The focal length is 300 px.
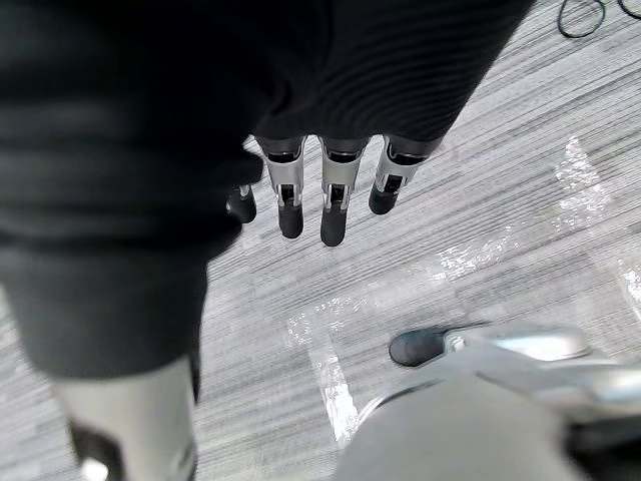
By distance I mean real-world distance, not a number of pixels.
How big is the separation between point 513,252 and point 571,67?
1.147ft

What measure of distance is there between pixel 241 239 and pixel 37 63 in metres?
0.641

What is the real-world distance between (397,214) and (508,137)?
23.2 centimetres

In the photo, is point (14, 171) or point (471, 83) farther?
point (471, 83)

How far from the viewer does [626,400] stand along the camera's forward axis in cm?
12.8

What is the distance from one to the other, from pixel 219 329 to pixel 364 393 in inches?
12.76

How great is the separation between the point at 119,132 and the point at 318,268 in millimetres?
556

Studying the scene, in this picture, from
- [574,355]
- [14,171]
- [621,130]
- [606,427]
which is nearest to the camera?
[14,171]

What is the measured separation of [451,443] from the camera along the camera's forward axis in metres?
0.133

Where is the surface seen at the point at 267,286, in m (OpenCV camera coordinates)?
(-0.088, 0.067, 0.621)

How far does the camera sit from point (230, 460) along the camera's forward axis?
0.598 metres

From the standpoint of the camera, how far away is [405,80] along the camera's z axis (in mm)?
53

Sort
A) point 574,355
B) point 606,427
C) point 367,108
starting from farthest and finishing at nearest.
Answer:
point 574,355
point 606,427
point 367,108

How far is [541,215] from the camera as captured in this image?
0.492m

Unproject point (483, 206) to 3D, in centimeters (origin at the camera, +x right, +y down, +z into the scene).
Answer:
(29.9, -8.1, 51.8)

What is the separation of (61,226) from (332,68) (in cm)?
4.6

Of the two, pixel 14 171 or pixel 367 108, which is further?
pixel 367 108

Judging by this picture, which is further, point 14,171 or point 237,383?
point 237,383

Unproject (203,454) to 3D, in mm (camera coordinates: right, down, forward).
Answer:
(-220, 415, 621)

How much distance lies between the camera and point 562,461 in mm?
113

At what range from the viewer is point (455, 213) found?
1.735 feet

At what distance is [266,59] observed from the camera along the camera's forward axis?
4.2cm

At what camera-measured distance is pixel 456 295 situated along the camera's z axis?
0.508m
